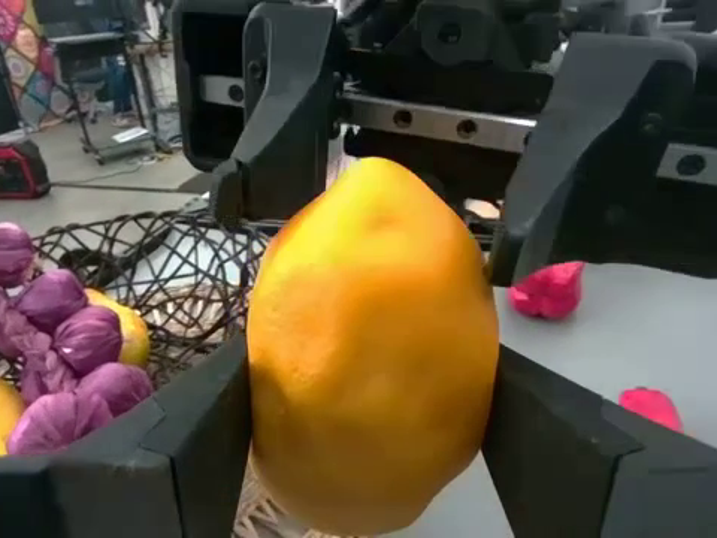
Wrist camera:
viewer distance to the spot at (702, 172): 138 mm
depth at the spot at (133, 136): 3788 mm
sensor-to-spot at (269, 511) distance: 293 mm
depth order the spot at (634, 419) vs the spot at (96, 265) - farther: The spot at (96, 265)
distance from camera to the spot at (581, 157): 100 mm
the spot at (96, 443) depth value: 58 mm
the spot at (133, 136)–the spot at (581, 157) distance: 4269 mm
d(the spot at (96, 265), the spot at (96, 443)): 446 mm
